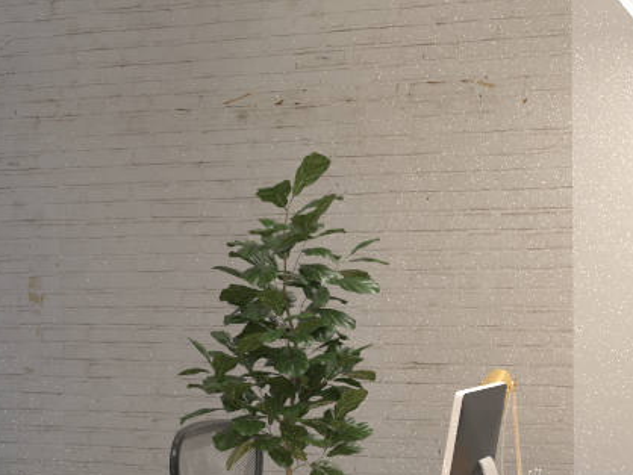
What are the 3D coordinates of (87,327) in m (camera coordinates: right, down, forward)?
(-1.00, 0.40, 5.93)

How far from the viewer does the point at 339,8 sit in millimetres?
5525

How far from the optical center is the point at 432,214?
5334 millimetres

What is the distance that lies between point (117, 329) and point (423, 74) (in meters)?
1.73

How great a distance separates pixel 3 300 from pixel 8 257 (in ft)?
0.63

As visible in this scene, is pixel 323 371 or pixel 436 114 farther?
pixel 436 114

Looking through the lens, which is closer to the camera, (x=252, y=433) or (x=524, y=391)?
(x=252, y=433)

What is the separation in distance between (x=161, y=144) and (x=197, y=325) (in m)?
0.80

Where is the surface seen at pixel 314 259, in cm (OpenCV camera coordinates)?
(-1, 9, 552)

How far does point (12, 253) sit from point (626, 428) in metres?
2.83

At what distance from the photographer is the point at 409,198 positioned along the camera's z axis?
5.38 m

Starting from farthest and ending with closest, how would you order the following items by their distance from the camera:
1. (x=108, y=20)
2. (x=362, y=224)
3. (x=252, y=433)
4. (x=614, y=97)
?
(x=108, y=20) > (x=362, y=224) > (x=614, y=97) > (x=252, y=433)

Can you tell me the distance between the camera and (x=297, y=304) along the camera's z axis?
18.2 ft

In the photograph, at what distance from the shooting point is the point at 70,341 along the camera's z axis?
19.5ft

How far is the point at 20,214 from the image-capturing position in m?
6.08

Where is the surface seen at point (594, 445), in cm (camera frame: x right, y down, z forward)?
(106, 79, 505)

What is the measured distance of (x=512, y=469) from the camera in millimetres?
5168

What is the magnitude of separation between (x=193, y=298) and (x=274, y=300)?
9.26 ft

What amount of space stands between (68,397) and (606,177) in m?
2.54

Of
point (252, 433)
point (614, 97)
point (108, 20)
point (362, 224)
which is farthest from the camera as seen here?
point (108, 20)

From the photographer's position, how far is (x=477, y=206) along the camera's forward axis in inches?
207

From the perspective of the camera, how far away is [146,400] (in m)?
5.80
